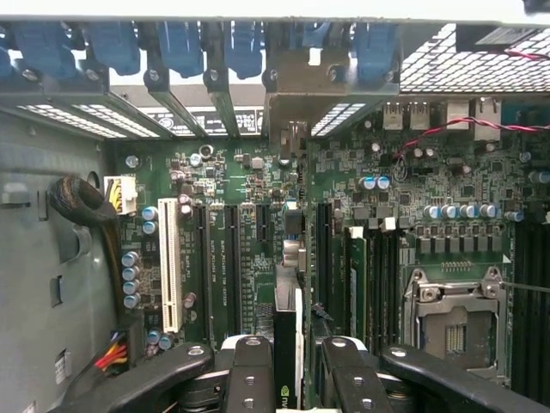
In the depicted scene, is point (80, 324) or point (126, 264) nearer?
point (80, 324)

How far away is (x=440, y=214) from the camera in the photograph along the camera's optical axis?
0.764 ft

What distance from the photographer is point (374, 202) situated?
0.762ft

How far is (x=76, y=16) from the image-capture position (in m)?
0.07

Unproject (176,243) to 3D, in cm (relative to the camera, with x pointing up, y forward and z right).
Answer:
(-2.1, 21.8, -6.3)

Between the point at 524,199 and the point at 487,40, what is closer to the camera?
the point at 487,40

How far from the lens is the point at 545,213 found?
22.6cm

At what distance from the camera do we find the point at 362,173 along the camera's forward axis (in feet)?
0.76

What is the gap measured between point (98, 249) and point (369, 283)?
179 millimetres

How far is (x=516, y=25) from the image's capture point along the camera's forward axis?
0.08 m

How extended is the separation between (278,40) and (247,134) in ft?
0.36

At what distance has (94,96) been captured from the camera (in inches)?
4.59

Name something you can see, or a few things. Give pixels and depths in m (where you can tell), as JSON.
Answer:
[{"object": "empty processor socket", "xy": [455, 319], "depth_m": 0.238}, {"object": "gpu", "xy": [285, 340]}, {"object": "motherboard", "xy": [233, 172], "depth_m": 0.226}]

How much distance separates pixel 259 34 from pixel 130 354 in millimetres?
193

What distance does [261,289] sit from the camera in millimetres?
232

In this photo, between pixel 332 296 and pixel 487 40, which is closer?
pixel 487 40

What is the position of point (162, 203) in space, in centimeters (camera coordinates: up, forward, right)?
(0.4, 21.1, -6.9)

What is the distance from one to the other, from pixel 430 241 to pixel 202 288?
0.16 meters
